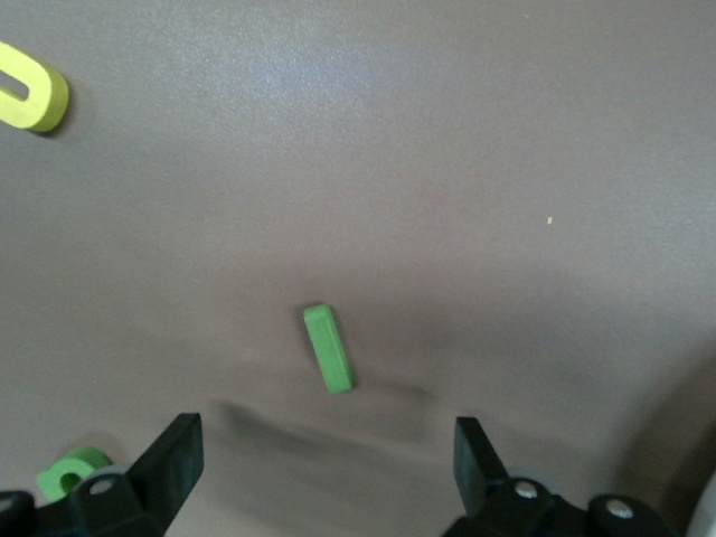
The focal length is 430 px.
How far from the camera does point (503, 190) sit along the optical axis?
0.148 meters

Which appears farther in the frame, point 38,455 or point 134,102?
point 38,455

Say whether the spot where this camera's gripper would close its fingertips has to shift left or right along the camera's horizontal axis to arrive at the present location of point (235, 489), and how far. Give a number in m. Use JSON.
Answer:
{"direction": "left", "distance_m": 0.039}

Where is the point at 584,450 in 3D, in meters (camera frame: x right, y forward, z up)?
(0.084, 0.160, -0.067)

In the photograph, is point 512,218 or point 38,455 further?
point 38,455

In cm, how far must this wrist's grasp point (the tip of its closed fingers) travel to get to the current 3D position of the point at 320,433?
0.5

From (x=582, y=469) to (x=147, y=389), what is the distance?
16.8cm

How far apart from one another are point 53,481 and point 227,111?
0.156m

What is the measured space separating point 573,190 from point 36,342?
0.206 metres

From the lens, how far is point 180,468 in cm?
13.2

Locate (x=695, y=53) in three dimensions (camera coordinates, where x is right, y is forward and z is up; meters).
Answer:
(0.107, 0.138, 0.070)

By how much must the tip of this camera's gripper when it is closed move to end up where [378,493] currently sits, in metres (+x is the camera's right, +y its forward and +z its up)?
(0.018, 0.004, -0.027)

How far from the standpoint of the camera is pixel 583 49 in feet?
0.458

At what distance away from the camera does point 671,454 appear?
158 millimetres

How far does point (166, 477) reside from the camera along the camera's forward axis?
122 millimetres

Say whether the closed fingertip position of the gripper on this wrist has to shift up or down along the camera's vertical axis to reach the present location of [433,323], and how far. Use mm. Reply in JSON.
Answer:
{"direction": "up", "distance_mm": 40}

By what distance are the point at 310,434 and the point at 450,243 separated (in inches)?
3.52

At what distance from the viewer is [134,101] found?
14.9 cm

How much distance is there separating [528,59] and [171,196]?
5.13 inches

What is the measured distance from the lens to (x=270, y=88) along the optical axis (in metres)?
0.146

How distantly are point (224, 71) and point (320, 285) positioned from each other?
0.081 meters

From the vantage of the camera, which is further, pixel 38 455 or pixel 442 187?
pixel 38 455

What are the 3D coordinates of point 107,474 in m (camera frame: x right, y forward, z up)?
(-0.065, 0.110, -0.053)

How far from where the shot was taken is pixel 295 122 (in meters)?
0.148

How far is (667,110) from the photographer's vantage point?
0.141m
